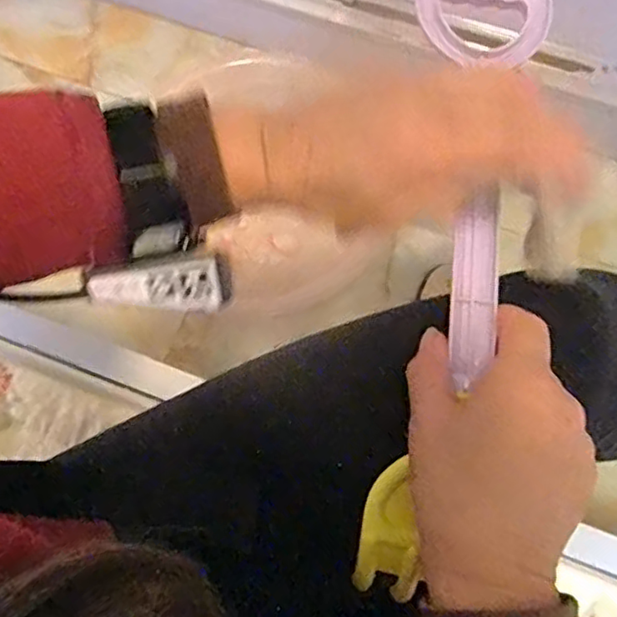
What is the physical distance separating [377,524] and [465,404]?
0.220ft

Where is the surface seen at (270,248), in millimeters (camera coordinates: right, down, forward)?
(-56, -89, 950)

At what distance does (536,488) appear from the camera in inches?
9.77

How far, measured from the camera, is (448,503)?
0.251m

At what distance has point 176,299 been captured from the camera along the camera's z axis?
320mm

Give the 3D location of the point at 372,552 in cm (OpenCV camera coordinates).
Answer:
(2.8, 10.7, 28.5)

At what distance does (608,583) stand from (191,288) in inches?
14.41

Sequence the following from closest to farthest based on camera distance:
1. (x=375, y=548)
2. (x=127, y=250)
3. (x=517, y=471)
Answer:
(x=517, y=471) < (x=375, y=548) < (x=127, y=250)

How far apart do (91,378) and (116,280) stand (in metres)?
0.229

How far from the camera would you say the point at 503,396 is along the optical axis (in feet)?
0.843

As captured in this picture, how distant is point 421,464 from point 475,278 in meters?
0.097

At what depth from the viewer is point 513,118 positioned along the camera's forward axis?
3.095ft

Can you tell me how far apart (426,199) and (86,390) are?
0.347 m

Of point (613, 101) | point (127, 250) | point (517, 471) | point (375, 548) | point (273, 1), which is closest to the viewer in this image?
point (517, 471)

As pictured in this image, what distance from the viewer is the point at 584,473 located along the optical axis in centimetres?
26.2

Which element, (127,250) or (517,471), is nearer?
(517,471)

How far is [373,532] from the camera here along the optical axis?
0.284m

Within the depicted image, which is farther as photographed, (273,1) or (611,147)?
(273,1)

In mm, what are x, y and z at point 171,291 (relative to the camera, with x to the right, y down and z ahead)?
(-68, -8, 318)

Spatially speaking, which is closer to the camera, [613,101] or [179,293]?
[179,293]

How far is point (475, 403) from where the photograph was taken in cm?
26.3

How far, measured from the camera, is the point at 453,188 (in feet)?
0.916

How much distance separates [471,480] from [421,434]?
3.0cm
